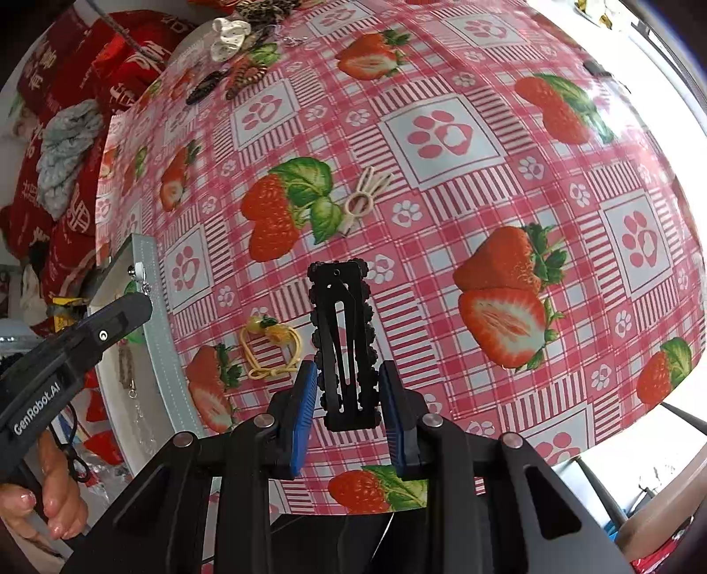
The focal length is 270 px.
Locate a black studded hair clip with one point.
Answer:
(343,336)

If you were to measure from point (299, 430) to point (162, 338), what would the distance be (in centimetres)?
22.4

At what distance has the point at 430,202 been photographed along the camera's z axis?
0.529 feet

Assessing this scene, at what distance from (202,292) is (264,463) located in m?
0.199

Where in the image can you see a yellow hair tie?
[270,349]

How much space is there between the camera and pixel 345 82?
0.603ft

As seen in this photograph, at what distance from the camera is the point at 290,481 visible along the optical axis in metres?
0.190

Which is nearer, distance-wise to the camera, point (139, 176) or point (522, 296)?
point (522, 296)

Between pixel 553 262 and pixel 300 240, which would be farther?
pixel 300 240

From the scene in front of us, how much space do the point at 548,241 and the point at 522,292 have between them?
39 millimetres

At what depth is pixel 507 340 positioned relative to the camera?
0.468ft

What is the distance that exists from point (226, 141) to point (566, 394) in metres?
0.363

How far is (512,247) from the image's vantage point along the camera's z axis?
14.2 centimetres

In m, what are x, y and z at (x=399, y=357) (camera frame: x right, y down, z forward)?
(0.033, 0.035, 0.166)

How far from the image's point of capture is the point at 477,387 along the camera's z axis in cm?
14.8

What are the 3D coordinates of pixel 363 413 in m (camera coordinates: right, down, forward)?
(0.008, 0.054, 0.123)

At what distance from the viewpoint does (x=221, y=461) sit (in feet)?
0.212

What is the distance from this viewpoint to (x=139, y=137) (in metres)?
0.319

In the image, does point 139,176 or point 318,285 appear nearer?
point 318,285
